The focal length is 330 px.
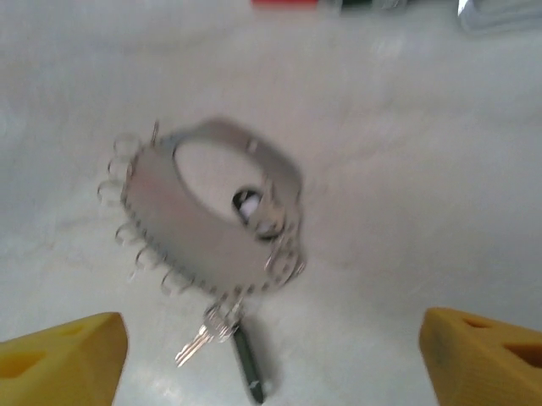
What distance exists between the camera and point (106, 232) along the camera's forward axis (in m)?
0.274

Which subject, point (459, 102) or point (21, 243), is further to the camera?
point (21, 243)

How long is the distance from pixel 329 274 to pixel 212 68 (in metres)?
0.209

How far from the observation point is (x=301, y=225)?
0.762ft

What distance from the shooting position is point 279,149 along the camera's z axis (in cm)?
25.6

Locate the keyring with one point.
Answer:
(211, 211)

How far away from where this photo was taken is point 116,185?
0.942ft

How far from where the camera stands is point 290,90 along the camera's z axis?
271 mm

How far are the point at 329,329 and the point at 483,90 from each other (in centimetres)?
19.4

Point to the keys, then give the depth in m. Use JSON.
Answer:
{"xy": [249, 372], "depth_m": 0.202}

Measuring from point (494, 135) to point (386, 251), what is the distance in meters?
0.105

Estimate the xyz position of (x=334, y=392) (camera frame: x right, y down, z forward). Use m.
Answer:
(0.040, 0.111, 0.194)

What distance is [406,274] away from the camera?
205 millimetres

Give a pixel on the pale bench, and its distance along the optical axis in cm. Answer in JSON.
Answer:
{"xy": [439, 169], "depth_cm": 21.9}

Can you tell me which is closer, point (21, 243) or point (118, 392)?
point (118, 392)

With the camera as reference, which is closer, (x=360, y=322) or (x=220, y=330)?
(x=360, y=322)

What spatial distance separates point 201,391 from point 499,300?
0.620 feet

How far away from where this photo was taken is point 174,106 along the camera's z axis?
0.299m

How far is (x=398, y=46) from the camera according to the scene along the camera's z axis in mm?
257

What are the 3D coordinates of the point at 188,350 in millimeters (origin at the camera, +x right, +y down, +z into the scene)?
(-53, 100, 225)
